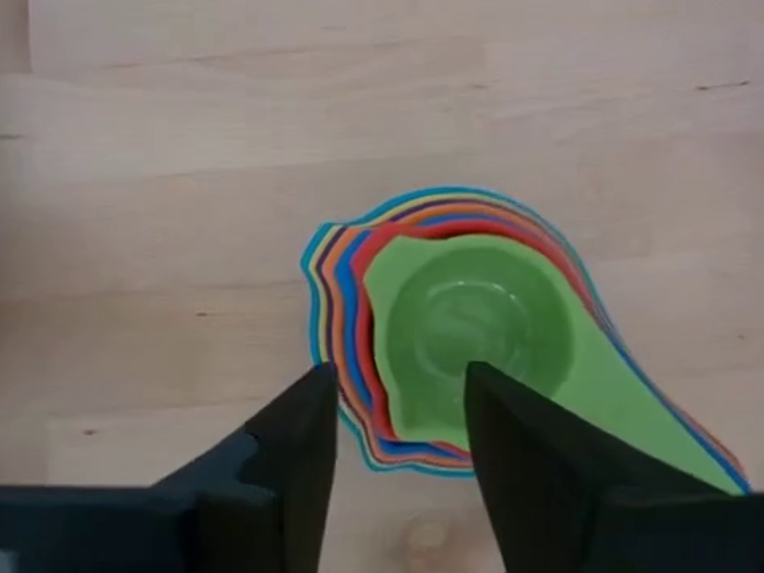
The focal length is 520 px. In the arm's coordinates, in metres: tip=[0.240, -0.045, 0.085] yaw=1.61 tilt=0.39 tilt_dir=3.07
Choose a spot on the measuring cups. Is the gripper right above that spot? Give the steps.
Measuring cups: at (476, 344)
Where the gripper would land: (388, 371)
Offset right in the image ≈ 0.023 m
Offset up in the image ≈ 0.006 m
Image right, in the arm's axes = (cos(yaw), sin(yaw)) = (cos(1.61), sin(1.61)) = (-0.039, 0.999)
Image up, in the arm's axes = (-sin(yaw), cos(yaw)) = (-0.999, -0.039)
Move = offset right * image right + offset up * image up = 0.023 * (-0.039, 0.999) + 0.006 * (-0.999, -0.039) = (-0.007, 0.023) m
Target = tip + move = (0.240, -0.045) + (-0.007, 0.023) = (0.233, -0.022) m
Length of the move = sqrt((-0.007)^2 + 0.023^2) = 0.024 m
Lined up (within 0.02 m)? 0.024 >= 0.02, so no
